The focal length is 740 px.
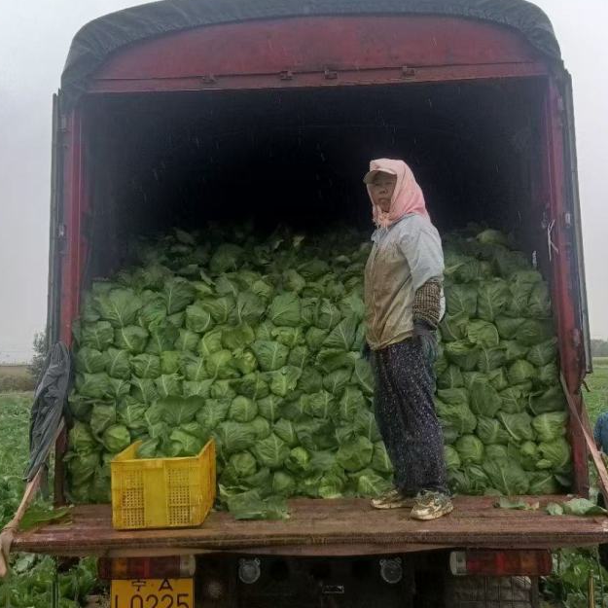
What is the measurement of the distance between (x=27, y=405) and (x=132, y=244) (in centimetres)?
3101

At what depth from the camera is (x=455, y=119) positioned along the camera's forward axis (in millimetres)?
5180

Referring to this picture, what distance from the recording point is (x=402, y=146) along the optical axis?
6017 mm

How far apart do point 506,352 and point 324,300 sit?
1.08 metres

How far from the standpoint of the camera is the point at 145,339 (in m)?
4.08

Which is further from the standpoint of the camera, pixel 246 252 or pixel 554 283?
pixel 246 252

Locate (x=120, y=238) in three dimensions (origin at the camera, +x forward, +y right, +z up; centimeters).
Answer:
(511, -126, 45)

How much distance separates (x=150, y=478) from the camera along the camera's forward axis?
10.1 ft

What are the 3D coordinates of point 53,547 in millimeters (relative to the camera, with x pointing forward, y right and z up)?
(2927, -969, -938)

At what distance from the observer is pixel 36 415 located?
366 centimetres

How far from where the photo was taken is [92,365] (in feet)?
12.7

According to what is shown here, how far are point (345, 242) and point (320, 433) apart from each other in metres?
2.14

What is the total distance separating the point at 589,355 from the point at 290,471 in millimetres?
1569

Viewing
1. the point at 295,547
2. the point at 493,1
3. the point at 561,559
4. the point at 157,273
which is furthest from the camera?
the point at 561,559

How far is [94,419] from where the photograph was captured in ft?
12.3

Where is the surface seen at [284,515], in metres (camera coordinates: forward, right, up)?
(3.25, -0.08, -0.91)

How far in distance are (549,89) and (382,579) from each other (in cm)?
238

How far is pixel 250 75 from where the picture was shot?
11.8ft

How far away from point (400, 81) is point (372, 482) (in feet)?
6.42

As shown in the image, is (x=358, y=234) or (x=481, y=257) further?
(x=358, y=234)

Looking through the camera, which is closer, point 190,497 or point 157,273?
point 190,497

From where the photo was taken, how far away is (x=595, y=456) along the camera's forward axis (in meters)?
3.38

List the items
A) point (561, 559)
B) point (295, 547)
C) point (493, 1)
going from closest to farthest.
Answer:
point (295, 547)
point (493, 1)
point (561, 559)
